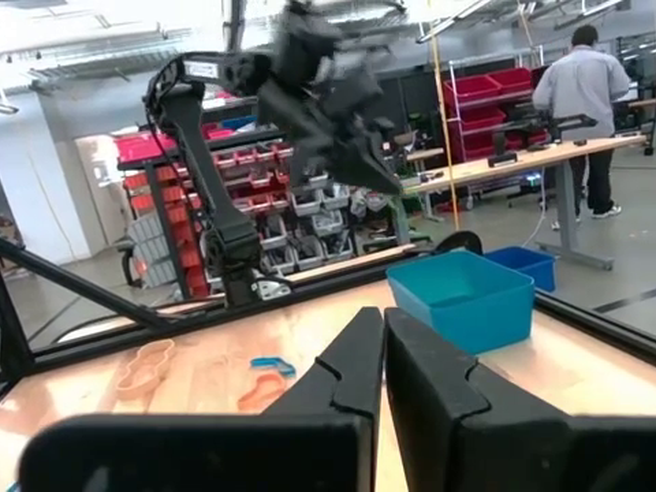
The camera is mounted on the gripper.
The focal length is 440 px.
[INFO] measured fingertip distance to the teal bin at (484,321): 41 cm.
